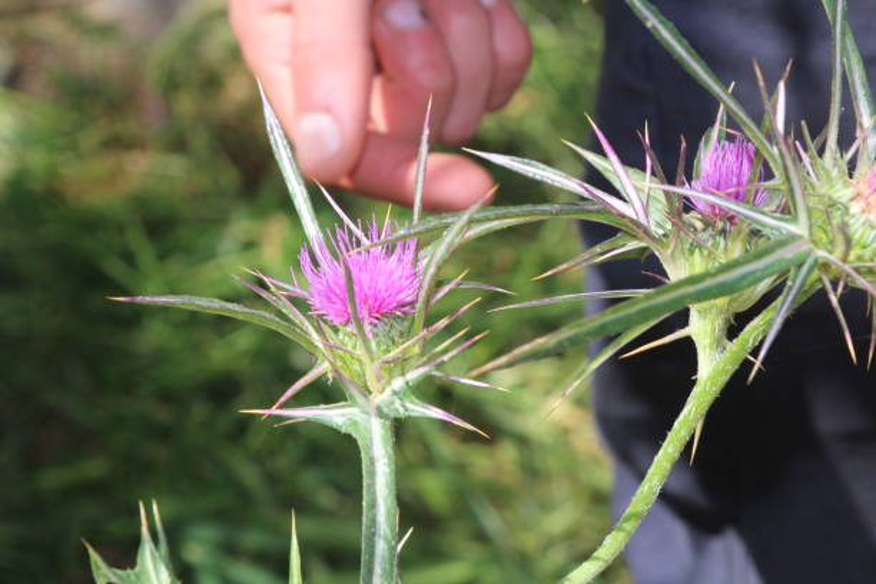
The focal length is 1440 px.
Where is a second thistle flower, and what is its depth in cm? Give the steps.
Pixel: (727, 178)
Edge pixels: (712, 219), (742, 139)
Size in pixels = sqrt((742 - 712)^2 + (219 - 139)^2) = 85 px
Physical size: about 1.7 cm
Distance from the camera = focal length * physical size / size in pixels = 1440 * 1.7 / 85 = 28.8 cm
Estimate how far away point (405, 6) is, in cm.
41.2
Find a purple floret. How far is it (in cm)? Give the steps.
Pixel: (368, 276)
Edge pixels: (305, 276), (418, 276)
Size in pixels = 418 - 305 = 113 px
Physical size: about 2.2 cm
Distance from the camera = focal length * physical size / size in pixels = 1440 * 2.2 / 113 = 28.0 cm
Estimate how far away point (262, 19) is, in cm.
42.3
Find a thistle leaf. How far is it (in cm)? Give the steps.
Pixel: (667, 299)
Edge pixels: (478, 371), (805, 248)
Size in pixels = sqrt((805 - 478)^2 + (371 - 248)^2) = 349 px
Physical size: about 5.6 cm
Distance from the camera = focal length * physical size / size in pixels = 1440 * 5.6 / 349 = 23.1 cm
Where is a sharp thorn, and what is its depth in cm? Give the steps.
Pixel: (656, 342)
Edge pixels: (619, 358), (686, 331)
Size in pixels = sqrt((686 - 619)^2 + (358 - 331)^2) = 72 px
Physical size: about 1.4 cm
Distance from the camera = focal length * physical size / size in pixels = 1440 * 1.4 / 72 = 28.0 cm
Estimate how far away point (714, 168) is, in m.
0.281
